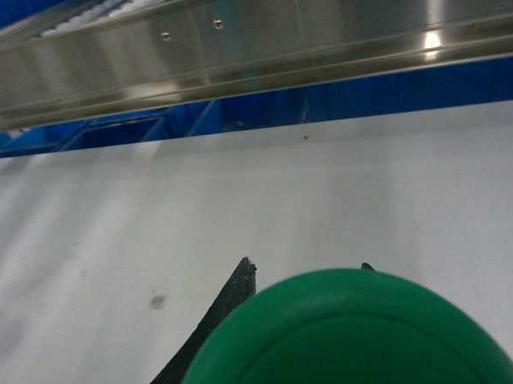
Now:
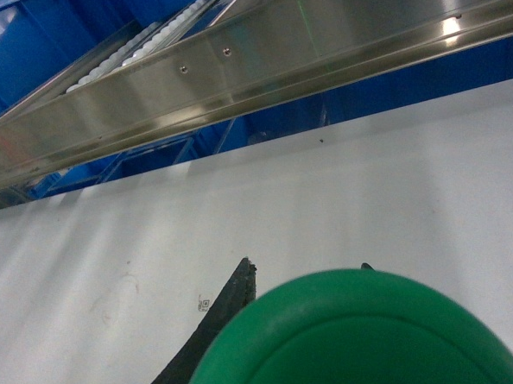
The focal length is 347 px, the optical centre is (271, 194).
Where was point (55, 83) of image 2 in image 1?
[14, 33]
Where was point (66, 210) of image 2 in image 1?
[10, 176]
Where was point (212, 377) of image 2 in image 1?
on the gripper
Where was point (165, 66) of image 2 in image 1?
[144, 28]
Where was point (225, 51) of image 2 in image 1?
[216, 22]
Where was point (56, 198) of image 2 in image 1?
[1, 162]
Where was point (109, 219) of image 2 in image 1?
[60, 193]
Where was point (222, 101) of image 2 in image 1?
[200, 80]
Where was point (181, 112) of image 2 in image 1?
[155, 86]
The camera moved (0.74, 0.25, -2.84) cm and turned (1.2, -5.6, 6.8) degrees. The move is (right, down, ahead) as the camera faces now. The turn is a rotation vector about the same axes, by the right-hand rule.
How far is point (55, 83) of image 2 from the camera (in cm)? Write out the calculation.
Same point in image 1: (14, 33)
Lens distortion: small
Without the rotation = (14, 33) rotated by (-1.2, 5.6, -6.8) degrees = (50, 79)
Disparity in x = 50 - 55 = -5 px, too small to triangulate
Estimated depth ≈ 70.3 cm
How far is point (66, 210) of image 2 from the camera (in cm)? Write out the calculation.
Same point in image 1: (10, 176)
Lens distortion: small
Without the rotation = (10, 176) rotated by (-1.2, 5.6, -6.8) degrees = (60, 211)
Disparity in x = 60 - 66 = -6 px, too small to triangulate
Estimated depth ≈ 64.4 cm
